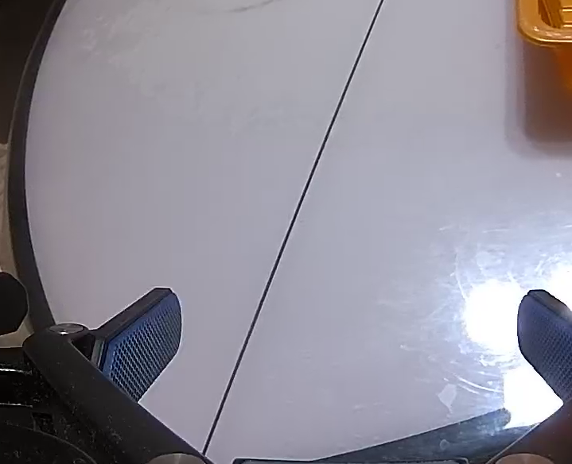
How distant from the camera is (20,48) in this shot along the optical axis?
197.3 centimetres

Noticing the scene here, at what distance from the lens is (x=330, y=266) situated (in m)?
0.326

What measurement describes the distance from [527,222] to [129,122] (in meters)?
0.297

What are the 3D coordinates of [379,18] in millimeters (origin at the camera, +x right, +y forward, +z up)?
(66, 409, 155)

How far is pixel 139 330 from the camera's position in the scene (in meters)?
0.111

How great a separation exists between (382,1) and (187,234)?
22.4 centimetres

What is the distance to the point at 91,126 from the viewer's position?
1.485 ft

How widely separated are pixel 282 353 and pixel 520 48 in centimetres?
24.3

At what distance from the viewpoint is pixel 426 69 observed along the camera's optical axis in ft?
1.215

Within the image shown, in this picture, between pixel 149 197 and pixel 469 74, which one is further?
pixel 149 197

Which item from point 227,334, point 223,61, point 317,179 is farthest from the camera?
point 223,61

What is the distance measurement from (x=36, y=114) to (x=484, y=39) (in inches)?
14.86

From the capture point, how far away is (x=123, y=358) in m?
0.104

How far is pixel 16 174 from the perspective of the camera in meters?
0.458

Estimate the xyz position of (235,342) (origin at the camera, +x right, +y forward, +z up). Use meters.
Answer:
(-0.028, 0.323, -0.061)

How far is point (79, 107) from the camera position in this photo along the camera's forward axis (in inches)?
18.56

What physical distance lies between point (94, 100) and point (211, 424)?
29.1 cm

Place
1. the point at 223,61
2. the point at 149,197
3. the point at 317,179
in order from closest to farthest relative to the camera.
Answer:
the point at 317,179 < the point at 149,197 < the point at 223,61

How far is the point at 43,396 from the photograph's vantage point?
0.085 m

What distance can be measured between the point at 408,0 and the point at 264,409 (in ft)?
0.992

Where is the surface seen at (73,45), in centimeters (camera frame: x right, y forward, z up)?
(-20.7, 52.5, 17.2)

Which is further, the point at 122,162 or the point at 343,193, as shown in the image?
the point at 122,162

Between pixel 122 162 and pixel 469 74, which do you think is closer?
pixel 469 74
